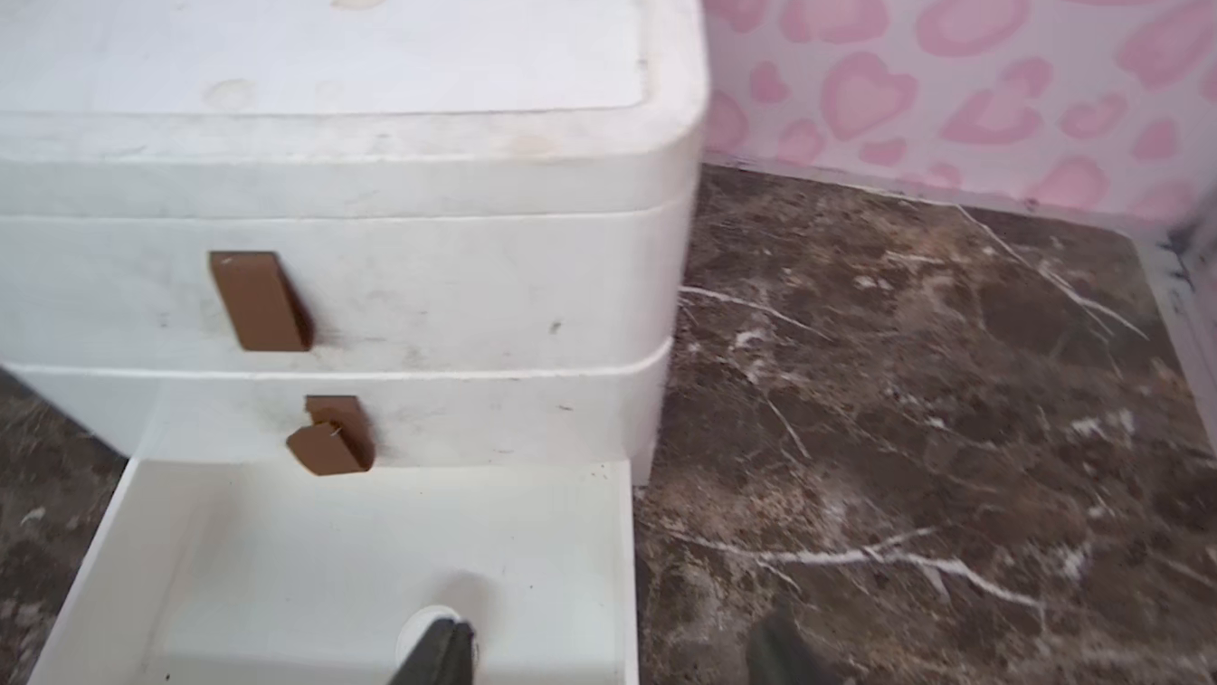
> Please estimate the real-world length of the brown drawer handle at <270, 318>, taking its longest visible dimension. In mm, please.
34 mm
